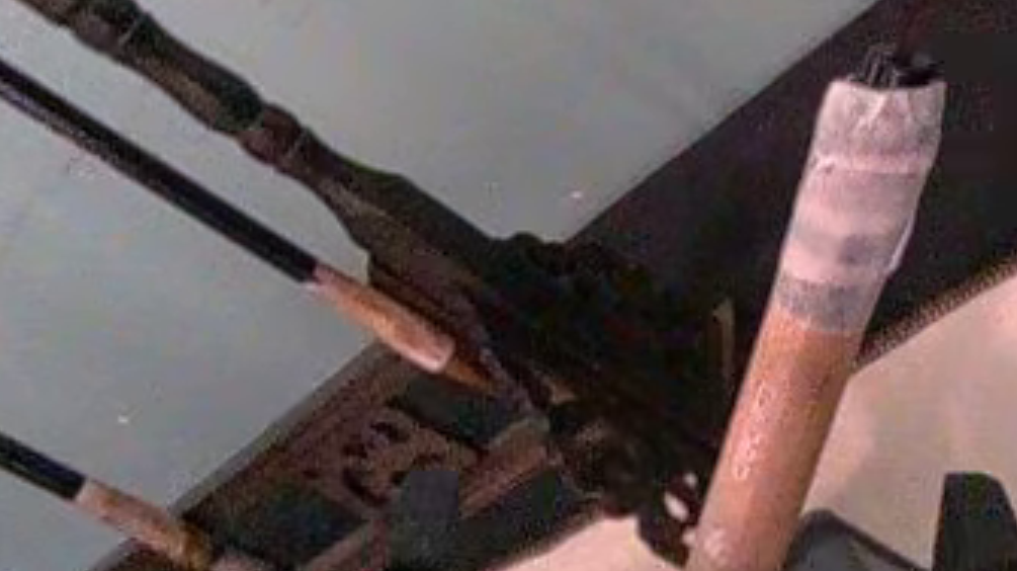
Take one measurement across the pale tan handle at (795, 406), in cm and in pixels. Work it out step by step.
True span ≈ 1.3 cm
Edges: (737, 388), (833, 418)
Span in the image = sqrt((833 - 737)^2 + (418 - 388)^2) = 101 px
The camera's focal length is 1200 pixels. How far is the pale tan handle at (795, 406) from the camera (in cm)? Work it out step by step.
Distance from the camera = focal length * true span / span in the image = 1200 * 1.3 / 101 = 15.4 cm
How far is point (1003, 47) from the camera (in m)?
0.354
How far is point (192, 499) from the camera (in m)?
0.341
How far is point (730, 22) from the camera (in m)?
0.442
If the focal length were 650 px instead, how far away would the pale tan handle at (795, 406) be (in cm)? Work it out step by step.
Distance from the camera = focal length * true span / span in the image = 650 * 1.3 / 101 = 8.4 cm
